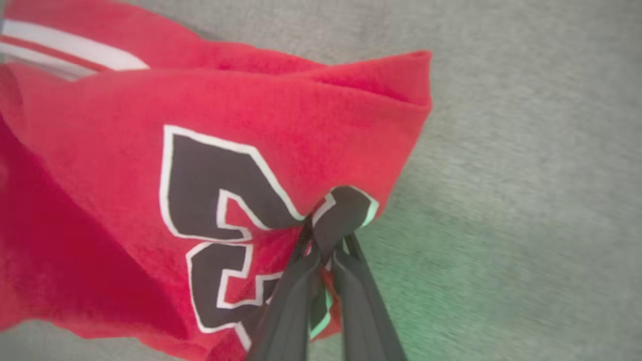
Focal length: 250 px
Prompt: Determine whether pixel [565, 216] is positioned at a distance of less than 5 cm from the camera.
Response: no

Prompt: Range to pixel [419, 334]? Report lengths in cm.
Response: It's about 11.4 cm away.

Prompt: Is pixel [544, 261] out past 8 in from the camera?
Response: no

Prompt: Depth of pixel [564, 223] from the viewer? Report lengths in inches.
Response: It's roughly 4.4 in from the lens.

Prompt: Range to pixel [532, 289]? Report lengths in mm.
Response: That's 110 mm.

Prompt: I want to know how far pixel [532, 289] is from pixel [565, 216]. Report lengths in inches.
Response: It comes to 1.5 in.

